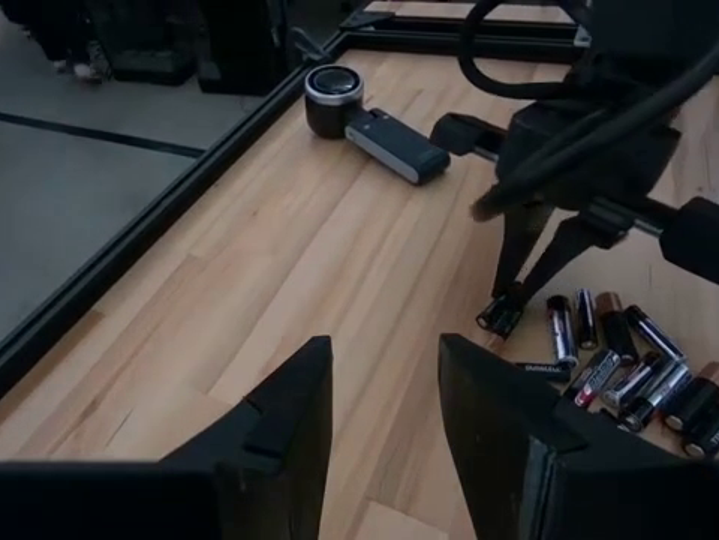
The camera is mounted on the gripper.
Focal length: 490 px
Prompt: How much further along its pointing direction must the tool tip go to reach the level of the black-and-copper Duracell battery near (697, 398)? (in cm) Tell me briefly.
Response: 12.1 centimeters along the approach axis.

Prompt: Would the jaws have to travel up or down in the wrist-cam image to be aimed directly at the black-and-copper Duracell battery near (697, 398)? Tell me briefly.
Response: Move the hand down.

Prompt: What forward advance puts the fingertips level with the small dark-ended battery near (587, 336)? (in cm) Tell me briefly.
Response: Close to 16.6 centimeters.

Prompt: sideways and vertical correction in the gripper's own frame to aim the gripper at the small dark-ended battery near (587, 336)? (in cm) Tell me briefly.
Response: Move 14.4 centimeters to the right and 8.0 centimeters down.

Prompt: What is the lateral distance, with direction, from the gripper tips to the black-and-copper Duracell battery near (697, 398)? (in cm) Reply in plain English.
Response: For the black-and-copper Duracell battery near (697, 398): 18.3 centimeters to the right.

